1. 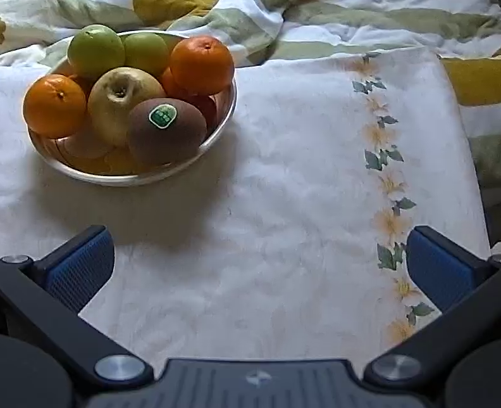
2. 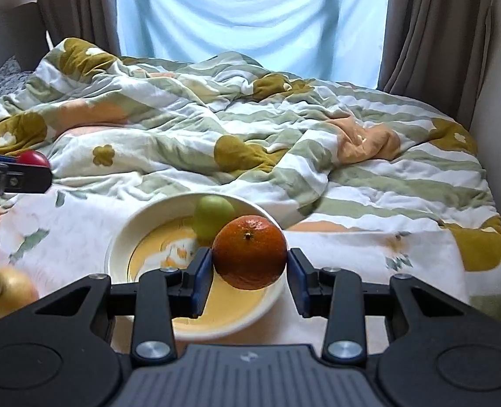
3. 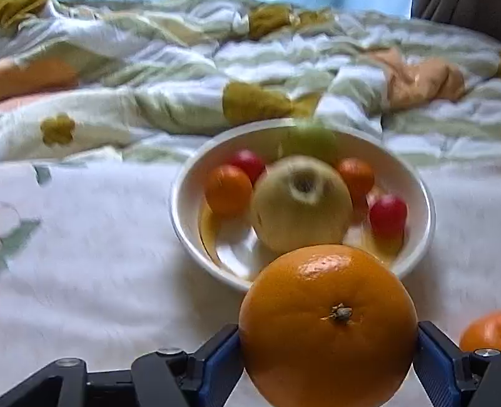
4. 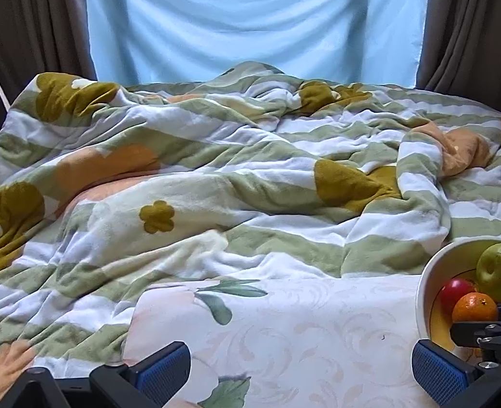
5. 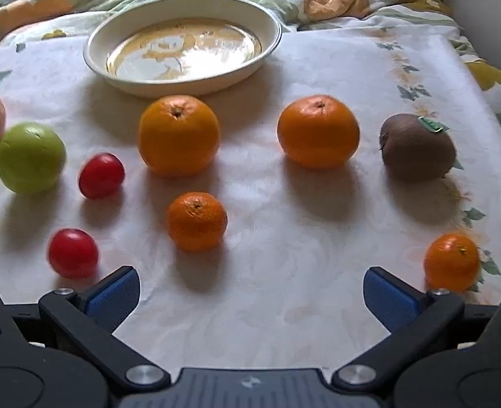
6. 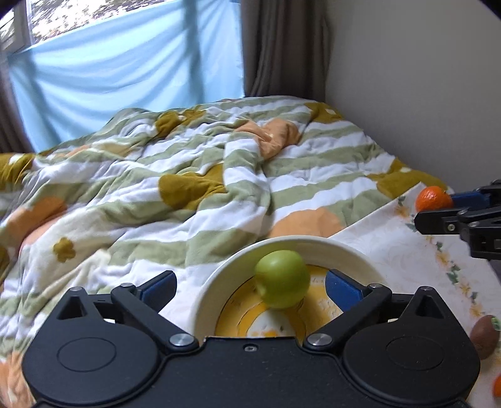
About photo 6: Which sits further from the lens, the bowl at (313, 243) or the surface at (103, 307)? the bowl at (313, 243)
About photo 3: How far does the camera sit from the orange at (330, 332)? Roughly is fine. 12 cm
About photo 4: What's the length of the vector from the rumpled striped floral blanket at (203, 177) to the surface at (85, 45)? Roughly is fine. 89 cm
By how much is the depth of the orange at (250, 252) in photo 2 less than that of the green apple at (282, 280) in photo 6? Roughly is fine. 5 cm
